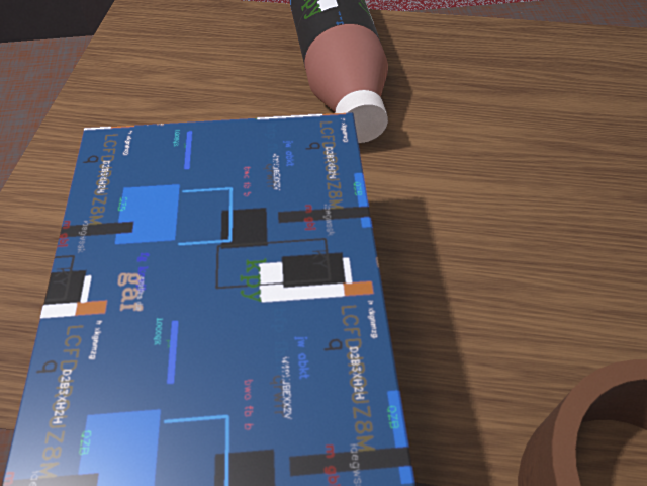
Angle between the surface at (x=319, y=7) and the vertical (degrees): 63
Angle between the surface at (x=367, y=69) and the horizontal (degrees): 34
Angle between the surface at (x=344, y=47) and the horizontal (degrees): 25
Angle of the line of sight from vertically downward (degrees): 36
